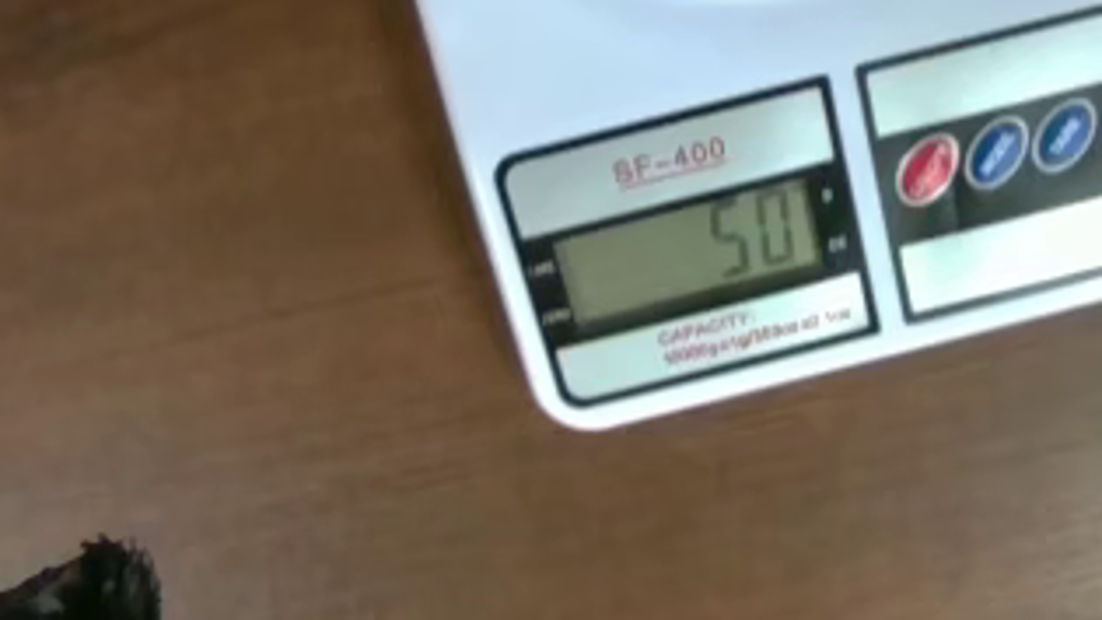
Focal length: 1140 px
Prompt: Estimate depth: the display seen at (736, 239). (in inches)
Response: 9.1

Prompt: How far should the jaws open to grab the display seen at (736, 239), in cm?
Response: 1.7

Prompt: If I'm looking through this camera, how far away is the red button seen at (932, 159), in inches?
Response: 9.1

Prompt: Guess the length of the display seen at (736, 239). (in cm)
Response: 5.2

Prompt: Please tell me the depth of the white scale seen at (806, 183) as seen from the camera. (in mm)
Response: 229

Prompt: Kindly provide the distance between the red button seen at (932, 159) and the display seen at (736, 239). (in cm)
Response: 4.3

